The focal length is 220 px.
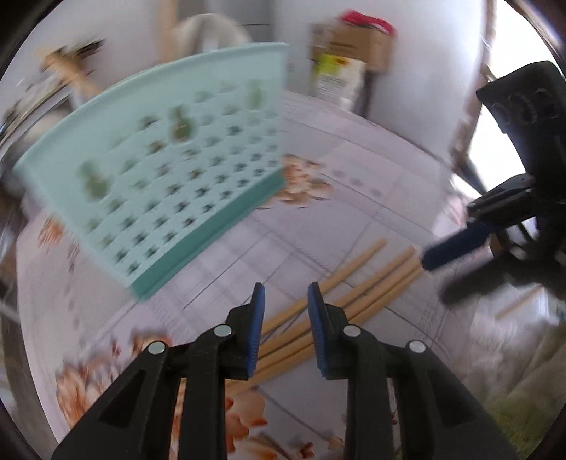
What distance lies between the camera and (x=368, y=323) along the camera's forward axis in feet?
0.443

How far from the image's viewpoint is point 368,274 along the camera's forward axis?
159 mm

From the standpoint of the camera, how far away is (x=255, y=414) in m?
0.101

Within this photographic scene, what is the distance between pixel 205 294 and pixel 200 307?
0.43 inches

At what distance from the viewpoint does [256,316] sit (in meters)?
0.090

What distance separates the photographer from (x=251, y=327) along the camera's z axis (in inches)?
3.21

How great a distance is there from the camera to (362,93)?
1.210 metres

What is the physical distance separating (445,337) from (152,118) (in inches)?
9.48

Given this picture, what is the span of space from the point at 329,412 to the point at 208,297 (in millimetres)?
116

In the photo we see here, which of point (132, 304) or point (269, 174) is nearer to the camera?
point (132, 304)

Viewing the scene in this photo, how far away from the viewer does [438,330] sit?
0.125 meters

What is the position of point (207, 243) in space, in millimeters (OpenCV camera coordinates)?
(-64, 5, 174)

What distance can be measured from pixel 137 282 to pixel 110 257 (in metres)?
0.034

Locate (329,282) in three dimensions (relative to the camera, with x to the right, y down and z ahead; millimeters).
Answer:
(34, 32, 157)

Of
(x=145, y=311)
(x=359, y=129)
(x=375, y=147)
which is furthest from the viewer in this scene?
(x=359, y=129)

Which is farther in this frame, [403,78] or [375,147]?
[403,78]

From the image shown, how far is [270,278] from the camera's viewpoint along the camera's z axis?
0.160 metres

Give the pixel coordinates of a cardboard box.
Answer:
(354, 50)
